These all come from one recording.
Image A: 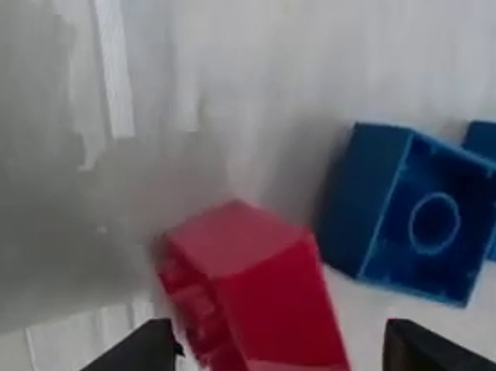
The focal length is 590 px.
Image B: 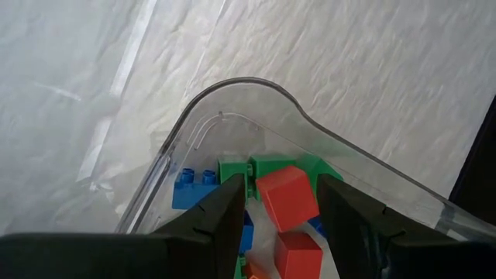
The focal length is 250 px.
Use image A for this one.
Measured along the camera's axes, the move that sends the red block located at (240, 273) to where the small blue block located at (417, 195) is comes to 0.038 meters to the right, 0.015 meters up and 0.022 meters forward.
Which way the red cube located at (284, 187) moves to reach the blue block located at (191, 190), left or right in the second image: left.
